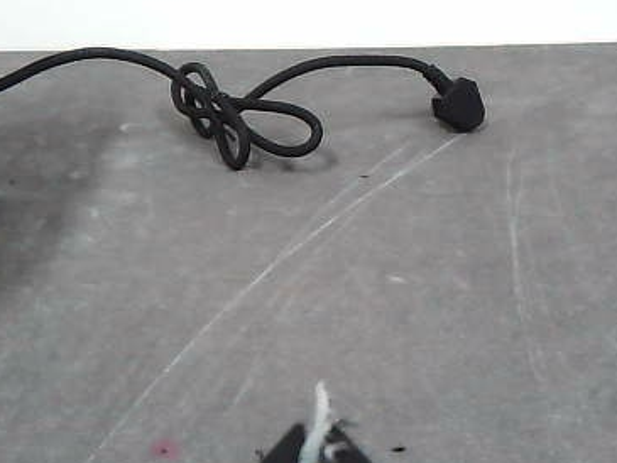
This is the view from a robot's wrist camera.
> Give the depth of pixel (580,305) relative to the camera. I need it in cm. Roughly is fine. Use a full sentence.
Pixel (580,305) lies at roughly 36 centimeters from the camera.
> Find the distance between pixel (609,267) and the camera. I need it in cm. Roughly is fine. Use a full sentence.
The depth of pixel (609,267) is 39 centimeters.
> Camera-to-pixel (457,433) range in cm? Roughly is fine. Use a full sentence.
Pixel (457,433) lies at roughly 29 centimeters from the camera.
> Quick one: depth of pixel (535,242) in cm? Roughly is fine. Use a full sentence.
Pixel (535,242) has a depth from the camera of 41 centimeters.
> In this picture, how far from the camera is pixel (384,386) in cm? Roughly is fine. Use a full sentence.
The picture puts pixel (384,386) at a depth of 31 centimeters.
> Say whether pixel (347,22) is located less than 38 centimeters from the camera that shot this.
no
